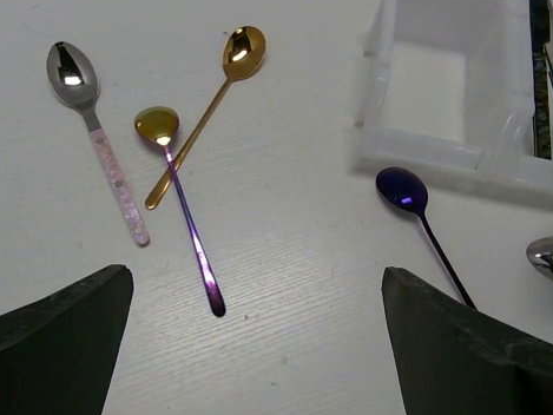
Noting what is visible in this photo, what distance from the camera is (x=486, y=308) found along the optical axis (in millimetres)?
388

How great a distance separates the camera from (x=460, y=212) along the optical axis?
42.3 centimetres

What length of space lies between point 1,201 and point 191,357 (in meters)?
0.211

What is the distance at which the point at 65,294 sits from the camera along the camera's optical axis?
0.114m

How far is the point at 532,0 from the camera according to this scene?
0.430m

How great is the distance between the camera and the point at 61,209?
390 millimetres

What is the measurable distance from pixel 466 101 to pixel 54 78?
39.5 cm

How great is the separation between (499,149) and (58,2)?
1.489 ft

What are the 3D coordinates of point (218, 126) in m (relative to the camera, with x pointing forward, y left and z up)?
(0.437, 0.054, 0.075)

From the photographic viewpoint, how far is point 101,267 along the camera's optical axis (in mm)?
373

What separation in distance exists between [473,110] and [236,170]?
235 millimetres

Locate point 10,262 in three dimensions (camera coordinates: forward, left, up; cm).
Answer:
(36.8, 21.5, -4.4)

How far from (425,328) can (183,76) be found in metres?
0.403

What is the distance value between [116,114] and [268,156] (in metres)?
0.147

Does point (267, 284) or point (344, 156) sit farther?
point (344, 156)

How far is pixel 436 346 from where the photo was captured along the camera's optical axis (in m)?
0.101

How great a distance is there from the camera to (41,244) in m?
0.376

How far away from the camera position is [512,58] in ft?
1.313

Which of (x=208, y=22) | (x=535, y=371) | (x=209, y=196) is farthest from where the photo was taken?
(x=208, y=22)

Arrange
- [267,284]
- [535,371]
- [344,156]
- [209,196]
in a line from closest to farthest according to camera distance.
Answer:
[535,371] < [267,284] < [209,196] < [344,156]

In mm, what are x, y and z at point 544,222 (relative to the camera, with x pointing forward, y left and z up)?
(426, -247, -14)

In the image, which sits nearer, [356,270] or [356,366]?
[356,366]
